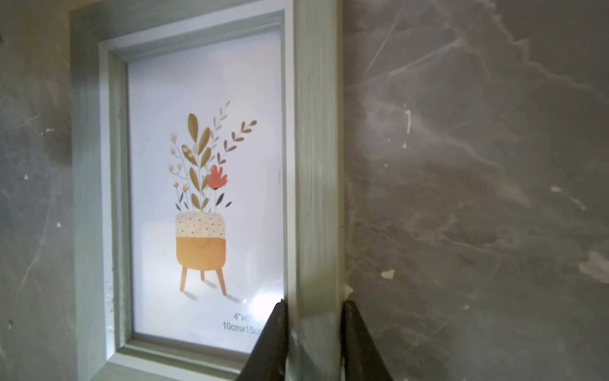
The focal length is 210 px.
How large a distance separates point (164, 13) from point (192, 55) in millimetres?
22

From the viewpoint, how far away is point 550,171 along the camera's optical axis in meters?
0.079

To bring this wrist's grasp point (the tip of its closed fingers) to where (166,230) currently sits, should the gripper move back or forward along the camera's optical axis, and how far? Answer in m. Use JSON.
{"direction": "forward", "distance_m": 0.026}

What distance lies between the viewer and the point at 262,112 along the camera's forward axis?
104 millimetres

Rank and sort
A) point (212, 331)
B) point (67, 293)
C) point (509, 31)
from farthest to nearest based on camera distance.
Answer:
point (67, 293) → point (212, 331) → point (509, 31)

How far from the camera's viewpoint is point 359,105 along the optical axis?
95mm

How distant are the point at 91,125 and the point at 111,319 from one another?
107 millimetres

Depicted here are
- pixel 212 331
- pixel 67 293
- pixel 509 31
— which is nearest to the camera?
pixel 509 31

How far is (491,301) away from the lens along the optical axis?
0.084 metres

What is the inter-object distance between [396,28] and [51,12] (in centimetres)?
22.4

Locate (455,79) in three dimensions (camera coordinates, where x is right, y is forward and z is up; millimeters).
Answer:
(60, 86, 42)

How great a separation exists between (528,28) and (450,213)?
0.069 meters

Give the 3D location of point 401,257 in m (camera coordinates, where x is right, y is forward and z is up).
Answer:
(0.041, 0.092, -0.027)

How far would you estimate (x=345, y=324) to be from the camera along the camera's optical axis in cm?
8.3

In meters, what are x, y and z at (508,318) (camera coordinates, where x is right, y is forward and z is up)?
(0.079, 0.083, -0.046)

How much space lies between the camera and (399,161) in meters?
0.092

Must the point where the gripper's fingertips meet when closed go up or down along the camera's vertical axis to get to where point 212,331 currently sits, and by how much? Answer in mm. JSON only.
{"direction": "down", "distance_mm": 20}

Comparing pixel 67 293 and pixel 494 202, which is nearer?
pixel 494 202

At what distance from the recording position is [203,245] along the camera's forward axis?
11.5 cm

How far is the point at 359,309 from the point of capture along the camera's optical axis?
0.319 feet

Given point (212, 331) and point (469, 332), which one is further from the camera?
point (212, 331)

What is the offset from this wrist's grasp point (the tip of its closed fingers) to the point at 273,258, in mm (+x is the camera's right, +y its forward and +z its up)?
(-16, 8, 20)

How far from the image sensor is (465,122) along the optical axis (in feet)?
0.280

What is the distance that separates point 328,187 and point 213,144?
6.7cm

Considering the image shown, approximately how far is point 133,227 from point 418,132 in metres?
0.161

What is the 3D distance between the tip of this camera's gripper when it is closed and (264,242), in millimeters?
35
